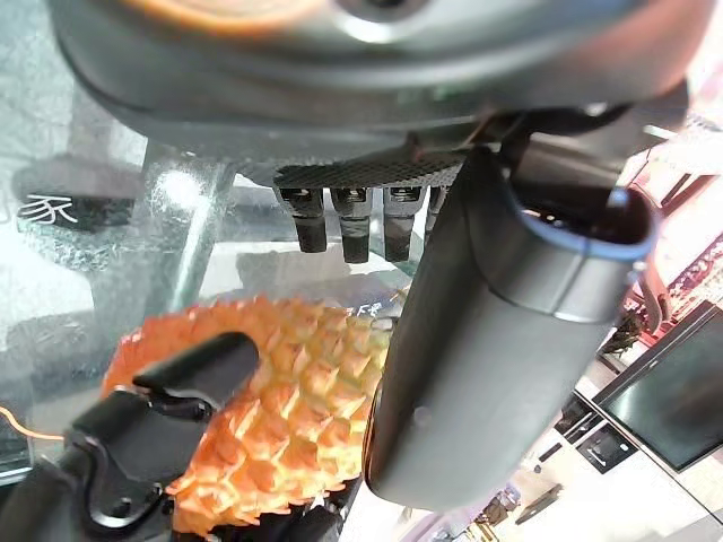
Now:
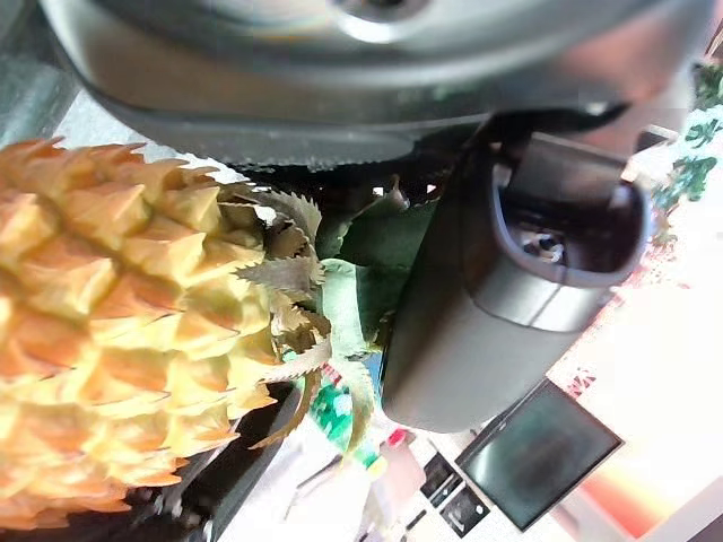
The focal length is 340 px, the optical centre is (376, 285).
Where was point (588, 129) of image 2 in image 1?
on the gripper
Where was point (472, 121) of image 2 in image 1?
on the gripper
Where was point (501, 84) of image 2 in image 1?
on the gripper
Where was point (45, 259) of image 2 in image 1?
moved
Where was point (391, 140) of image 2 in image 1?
on the gripper
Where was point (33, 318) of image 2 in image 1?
moved
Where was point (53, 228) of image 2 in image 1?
moved
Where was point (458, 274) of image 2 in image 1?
on the gripper
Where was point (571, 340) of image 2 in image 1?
on the gripper
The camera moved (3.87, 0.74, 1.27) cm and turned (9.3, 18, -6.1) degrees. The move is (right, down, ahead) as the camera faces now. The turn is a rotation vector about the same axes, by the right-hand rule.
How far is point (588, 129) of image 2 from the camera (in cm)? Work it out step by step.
Match in image 1: it moves with the camera, so can't triangulate
Estimated depth ~ 4.9 cm
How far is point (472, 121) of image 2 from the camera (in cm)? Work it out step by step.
Match in image 1: it moves with the camera, so can't triangulate
Estimated depth ~ 5.3 cm
